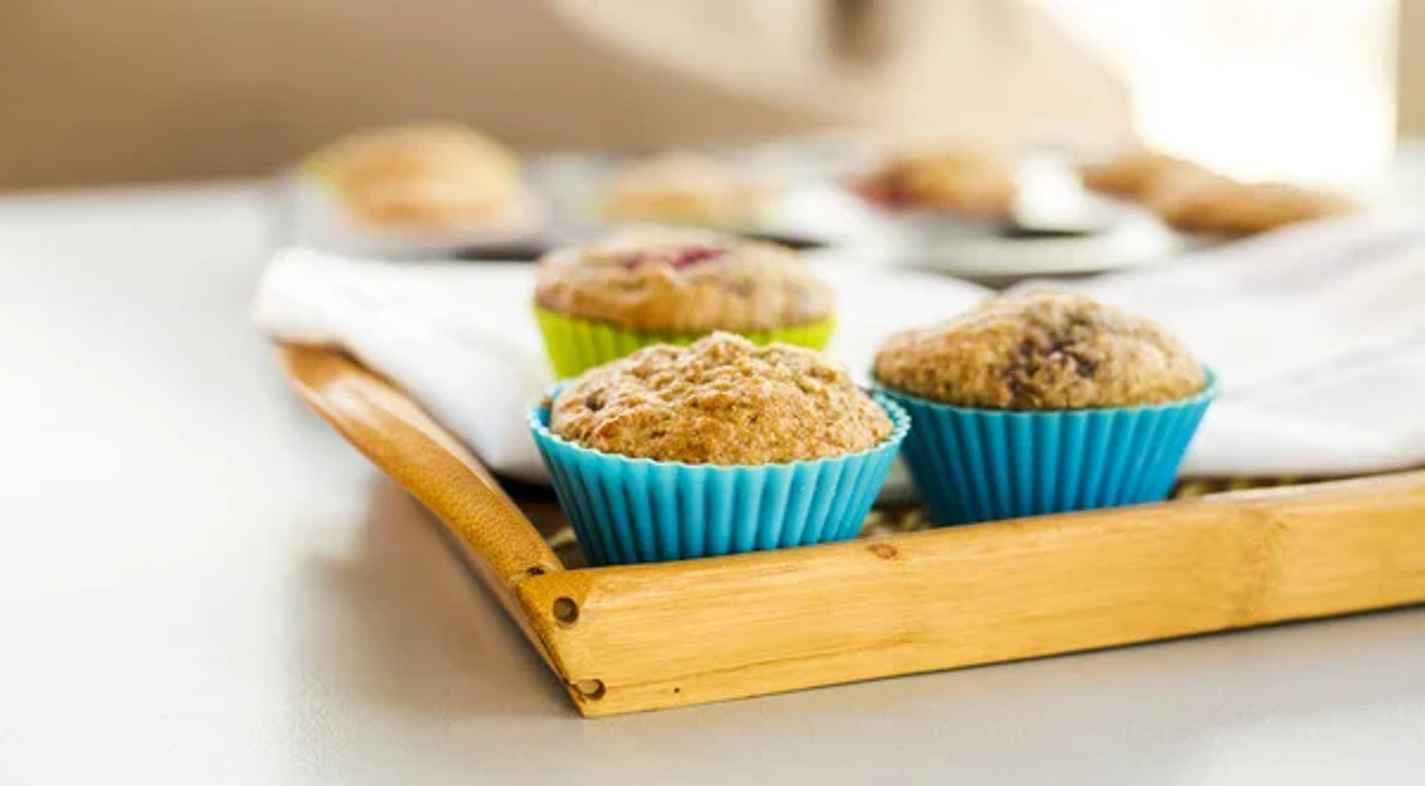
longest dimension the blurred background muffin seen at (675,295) It comes to about 6.7 cm.
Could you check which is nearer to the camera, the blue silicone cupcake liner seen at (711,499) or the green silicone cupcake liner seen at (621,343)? Closer: the blue silicone cupcake liner
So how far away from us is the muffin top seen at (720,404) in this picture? 51.2 cm, roughly.
